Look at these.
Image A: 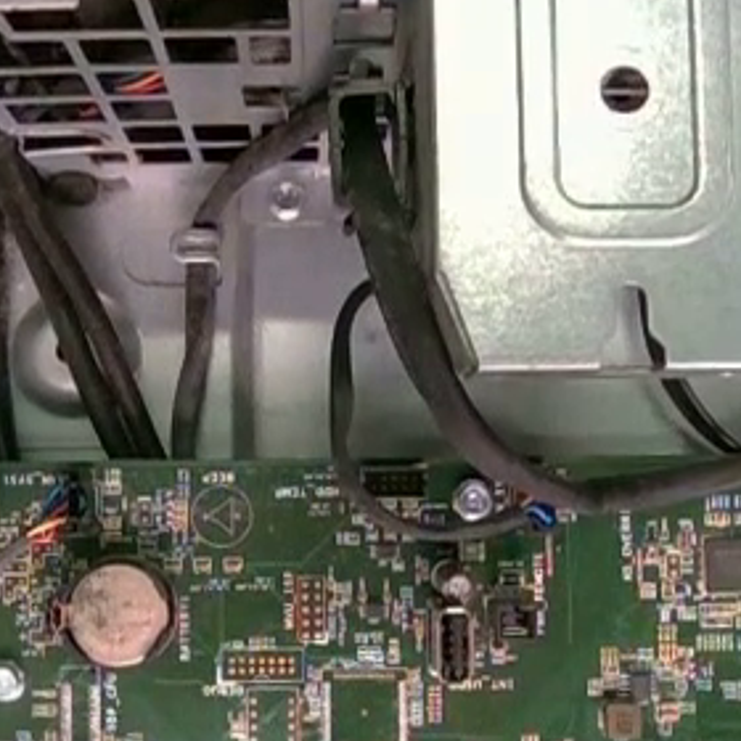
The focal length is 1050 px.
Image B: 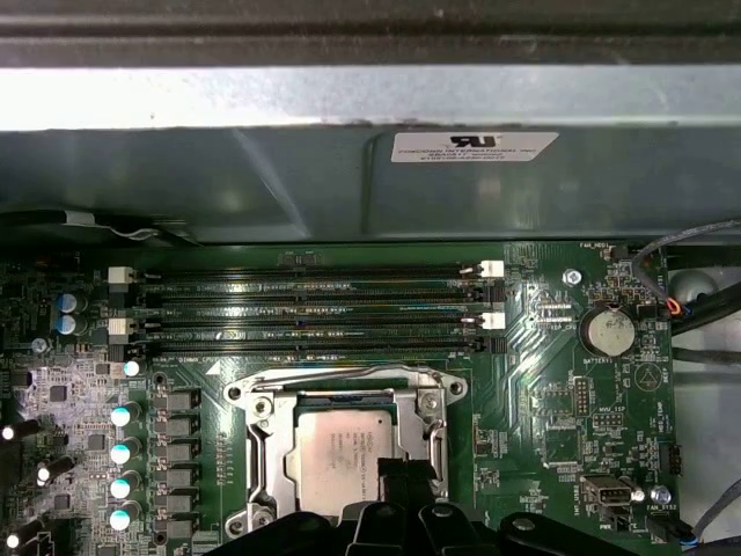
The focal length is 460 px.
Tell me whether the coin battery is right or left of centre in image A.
Left

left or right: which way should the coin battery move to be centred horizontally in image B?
Left

